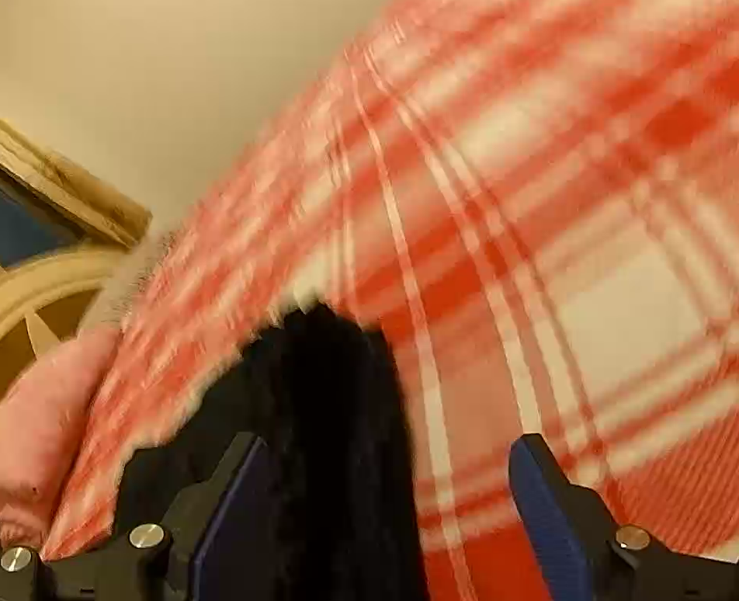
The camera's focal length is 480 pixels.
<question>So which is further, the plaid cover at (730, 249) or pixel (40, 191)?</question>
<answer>pixel (40, 191)</answer>
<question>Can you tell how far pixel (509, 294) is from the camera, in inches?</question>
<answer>approx. 7.8 in</answer>
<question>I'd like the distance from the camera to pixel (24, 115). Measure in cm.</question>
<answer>approx. 167.9 cm</answer>
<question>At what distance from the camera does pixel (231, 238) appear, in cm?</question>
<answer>approx. 74.4 cm</answer>
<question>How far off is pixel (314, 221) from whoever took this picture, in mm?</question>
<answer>approx. 458 mm</answer>
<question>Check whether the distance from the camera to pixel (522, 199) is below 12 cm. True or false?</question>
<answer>false</answer>
